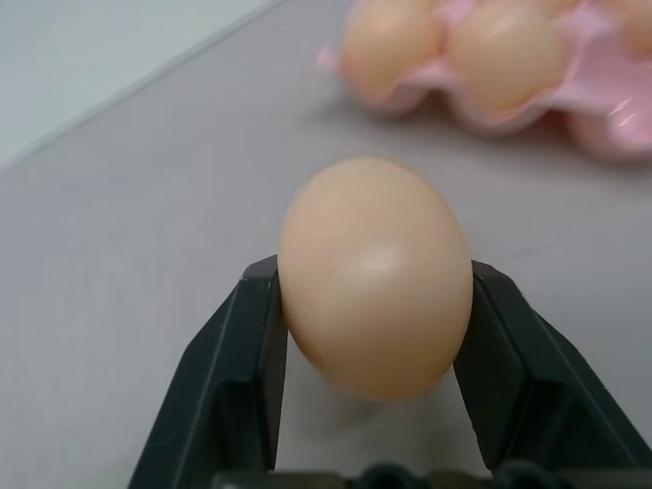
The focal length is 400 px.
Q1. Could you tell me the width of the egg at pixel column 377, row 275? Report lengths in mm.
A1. 36mm

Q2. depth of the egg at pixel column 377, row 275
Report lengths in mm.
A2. 69mm

